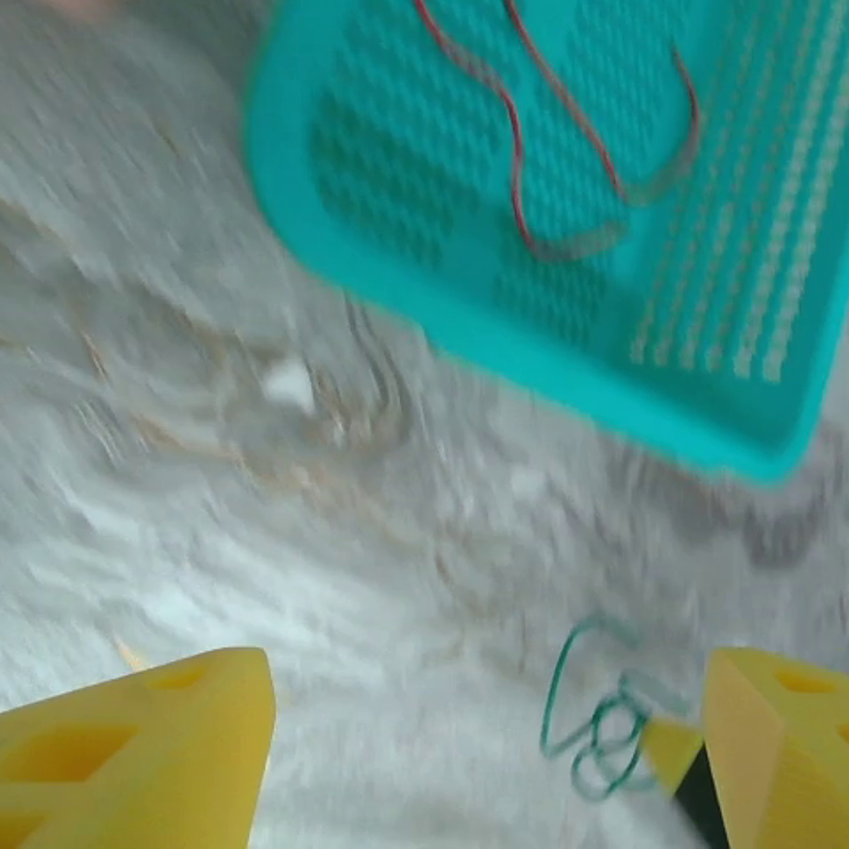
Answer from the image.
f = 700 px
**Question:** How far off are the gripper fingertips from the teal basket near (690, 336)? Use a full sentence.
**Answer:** Distance from the claw tips to the teal basket is estimated at 27.9 centimetres.

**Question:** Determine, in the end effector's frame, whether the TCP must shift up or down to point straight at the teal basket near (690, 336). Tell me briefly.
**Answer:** It's down in the gripper's frame.

